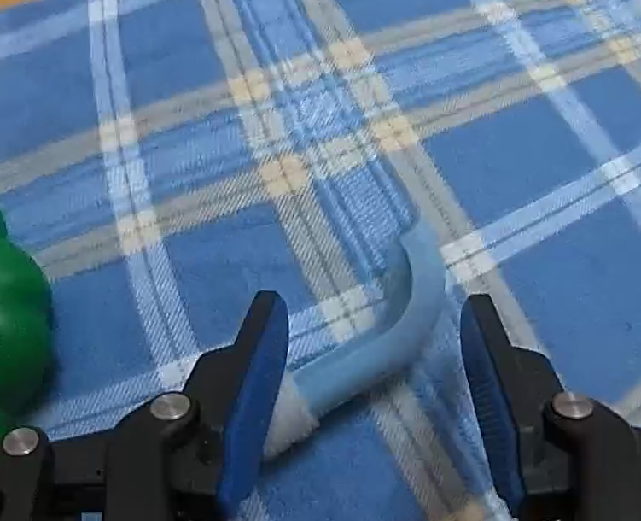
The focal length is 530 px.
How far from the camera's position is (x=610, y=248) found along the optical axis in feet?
0.486

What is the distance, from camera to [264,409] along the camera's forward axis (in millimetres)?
100

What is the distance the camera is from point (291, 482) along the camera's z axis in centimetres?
12.5

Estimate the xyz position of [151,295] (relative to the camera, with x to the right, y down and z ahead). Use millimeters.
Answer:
(-48, 11, 143)

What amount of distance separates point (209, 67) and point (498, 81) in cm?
10.4

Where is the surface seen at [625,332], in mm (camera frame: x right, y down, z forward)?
(90, 25, 138)

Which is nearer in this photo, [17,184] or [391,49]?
[17,184]

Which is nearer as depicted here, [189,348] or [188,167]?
[189,348]

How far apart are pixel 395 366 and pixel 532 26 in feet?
0.491

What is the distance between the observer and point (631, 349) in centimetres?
13.6

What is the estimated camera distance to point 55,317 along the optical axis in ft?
0.458

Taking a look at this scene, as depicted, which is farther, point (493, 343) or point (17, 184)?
point (17, 184)

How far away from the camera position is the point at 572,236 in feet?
0.492

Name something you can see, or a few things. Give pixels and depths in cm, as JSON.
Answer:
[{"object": "blue plaid table", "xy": [474, 120], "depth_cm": 16.6}]

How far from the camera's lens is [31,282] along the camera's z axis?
0.415 feet

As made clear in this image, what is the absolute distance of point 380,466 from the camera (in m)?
0.127

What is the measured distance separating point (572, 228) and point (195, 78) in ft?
0.444

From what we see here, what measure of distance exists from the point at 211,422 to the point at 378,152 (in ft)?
0.347
